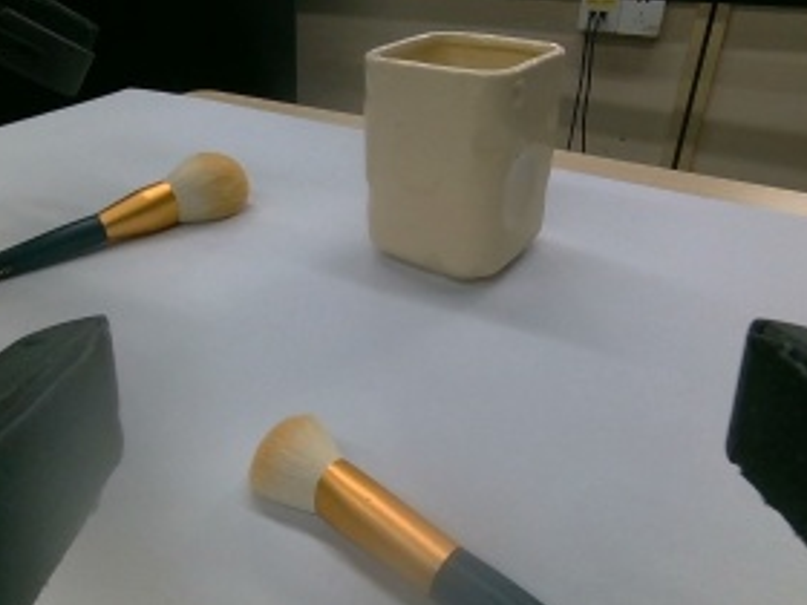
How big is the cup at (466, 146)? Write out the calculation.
True size ≈ 13.7 cm
Opposite edges: (466, 33), (466, 278)
Apparent size = 278 - 33 = 245 px
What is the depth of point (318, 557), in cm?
19.4
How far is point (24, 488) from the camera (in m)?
0.065
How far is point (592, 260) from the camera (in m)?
0.347
